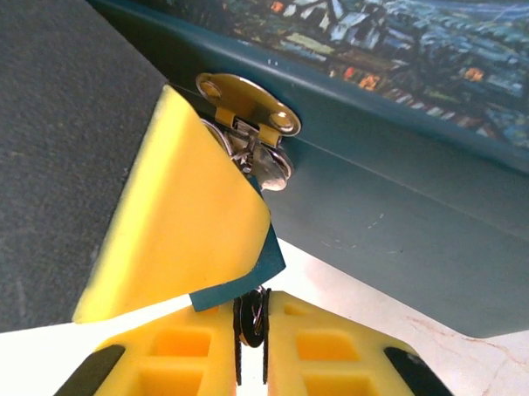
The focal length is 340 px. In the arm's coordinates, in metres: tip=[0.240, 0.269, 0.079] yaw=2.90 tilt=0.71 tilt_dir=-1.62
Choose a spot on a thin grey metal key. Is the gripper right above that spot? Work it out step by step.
Thin grey metal key: pixel (250, 319)
Going straight down, the gripper lands at: (252, 309)
Gap right in the image ≈ 0.000 m
Gap up in the image ≈ -0.001 m
Image right, in the arm's axes = (cos(yaw), sin(yaw)) = (cos(2.90), sin(2.90)) = (-0.971, 0.239)
Image up, in the arm's axes = (-sin(yaw), cos(yaw)) = (-0.239, -0.971)
Move = gap right · image right + gap up · image up = 0.000 · (-0.971, 0.239) + (-0.001) · (-0.239, -0.971) = (0.000, 0.001) m
New position = tip + move = (0.240, 0.269) + (0.000, 0.001) = (0.240, 0.270) m
Distance to move = √(0.000² + 0.001²) = 0.001 m
Lined up (within 0.02 m)? 0.001 < 0.02, so yes
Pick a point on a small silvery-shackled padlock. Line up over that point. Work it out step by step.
Small silvery-shackled padlock: pixel (268, 165)
Going straight down, the gripper lands at: (252, 309)
Gap right in the image ≈ 0.005 m
Gap up in the image ≈ 0.038 m
Image right, in the arm's axes = (cos(yaw), sin(yaw)) = (cos(2.90), sin(2.90)) = (-0.971, 0.239)
Image up, in the arm's axes = (-sin(yaw), cos(yaw)) = (-0.239, -0.971)
Move = gap right · image right + gap up · image up = 0.005 · (-0.971, 0.239) + 0.038 · (-0.239, -0.971) = (-0.014, -0.036) m
New position = tip + move = (0.240, 0.269) + (-0.014, -0.036) = (0.226, 0.233) m
Distance to move = √((-0.014)² + (-0.036)²) = 0.039 m
Lined up before the move (within 0.02 m)? 0.039 ≥ 0.02, so no
